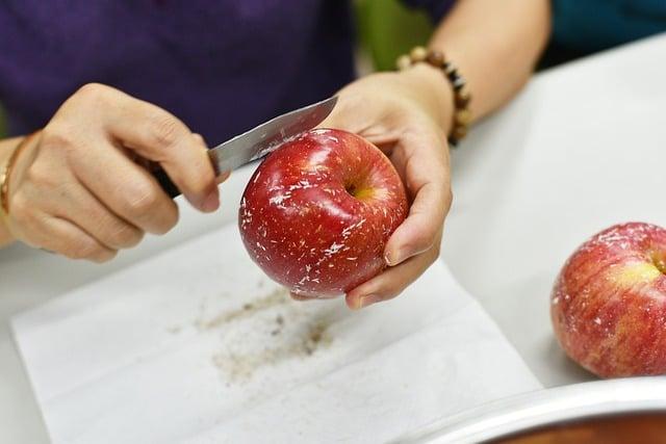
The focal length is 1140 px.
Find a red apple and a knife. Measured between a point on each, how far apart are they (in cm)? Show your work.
Red apple: at (322, 212), depth ≈ 51.6 cm
Knife: at (257, 141), depth ≈ 55.1 cm
Gap across the image ≈ 4.7 cm
Depth gap = 55.1 − 51.6 = 3.5 cm
Total distance = √(gap across the image² + depth gap²) = √(4.7² + 3.5²) = 5.9 cm
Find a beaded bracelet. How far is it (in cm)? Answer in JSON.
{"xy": [455, 82], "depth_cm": 69.7}
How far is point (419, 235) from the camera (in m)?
0.53
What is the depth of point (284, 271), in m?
0.54
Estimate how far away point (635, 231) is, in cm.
56.6
